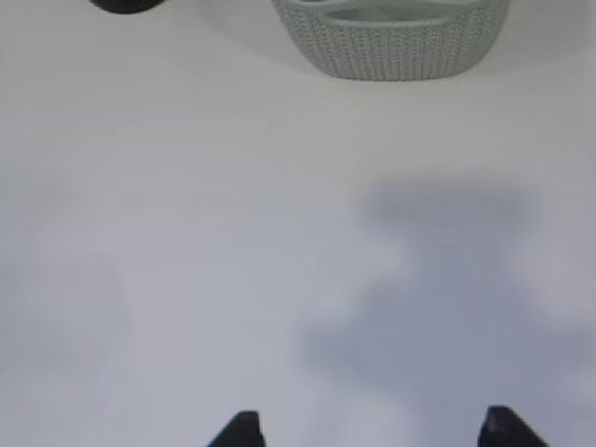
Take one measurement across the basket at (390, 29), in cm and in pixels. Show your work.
Physical span ≈ 13.0 cm
Opposite edges: (292, 40), (496, 40)
Span in the image = 496 - 292 = 204 px
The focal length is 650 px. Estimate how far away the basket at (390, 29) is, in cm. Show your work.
Distance = focal length * physical span / span in the image = 650 * 13.0 / 204 = 41.4 cm
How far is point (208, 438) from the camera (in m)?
0.389
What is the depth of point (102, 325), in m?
0.413
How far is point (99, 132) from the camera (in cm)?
45.0
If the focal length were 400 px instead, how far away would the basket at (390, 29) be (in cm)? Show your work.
Distance = focal length * physical span / span in the image = 400 * 13.0 / 204 = 25.5 cm
